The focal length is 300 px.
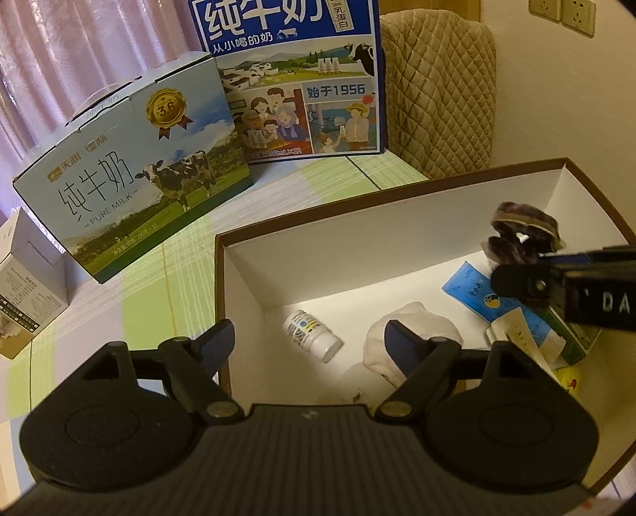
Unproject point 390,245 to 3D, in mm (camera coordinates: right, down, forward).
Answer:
(69, -7, 250)

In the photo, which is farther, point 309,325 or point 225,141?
point 225,141

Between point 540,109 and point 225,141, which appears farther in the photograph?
point 540,109

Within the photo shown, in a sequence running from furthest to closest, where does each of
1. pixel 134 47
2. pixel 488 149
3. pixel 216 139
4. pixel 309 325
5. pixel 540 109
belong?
pixel 134 47
pixel 488 149
pixel 540 109
pixel 216 139
pixel 309 325

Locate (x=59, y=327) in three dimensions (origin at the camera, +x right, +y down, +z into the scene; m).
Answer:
(-0.367, 0.109, 0.309)

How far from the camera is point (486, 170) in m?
0.209

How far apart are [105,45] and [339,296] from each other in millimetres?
1251

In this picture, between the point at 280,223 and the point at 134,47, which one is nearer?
the point at 280,223

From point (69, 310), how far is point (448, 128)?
80.7 cm

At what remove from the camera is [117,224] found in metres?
0.316

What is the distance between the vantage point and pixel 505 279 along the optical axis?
14.3 centimetres

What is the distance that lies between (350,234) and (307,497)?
7.95 inches

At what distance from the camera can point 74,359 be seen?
27.7 cm

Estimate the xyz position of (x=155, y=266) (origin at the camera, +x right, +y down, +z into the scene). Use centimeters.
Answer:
(-20.3, 1.7, 35.2)

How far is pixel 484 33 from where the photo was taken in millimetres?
458

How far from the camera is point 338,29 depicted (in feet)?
0.914

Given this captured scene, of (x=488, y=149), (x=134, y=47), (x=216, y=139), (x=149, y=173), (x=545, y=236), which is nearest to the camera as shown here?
(x=545, y=236)

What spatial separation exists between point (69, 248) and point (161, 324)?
0.537 ft

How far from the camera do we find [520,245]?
0.471ft

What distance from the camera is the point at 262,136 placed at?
411 millimetres

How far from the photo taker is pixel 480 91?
554 mm

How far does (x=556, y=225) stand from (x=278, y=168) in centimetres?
38.0

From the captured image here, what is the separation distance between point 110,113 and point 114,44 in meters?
0.985
